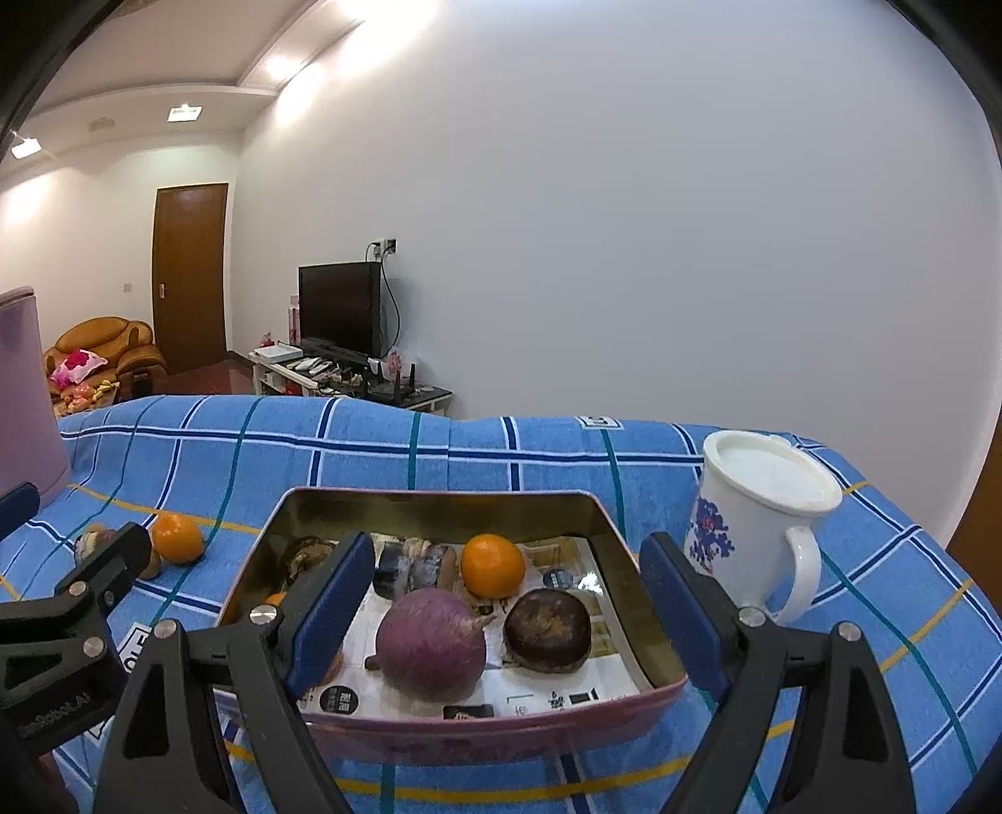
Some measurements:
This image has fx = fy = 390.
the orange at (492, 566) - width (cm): 4
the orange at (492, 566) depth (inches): 8
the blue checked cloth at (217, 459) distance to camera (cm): 26
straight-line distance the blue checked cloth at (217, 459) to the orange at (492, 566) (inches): 10
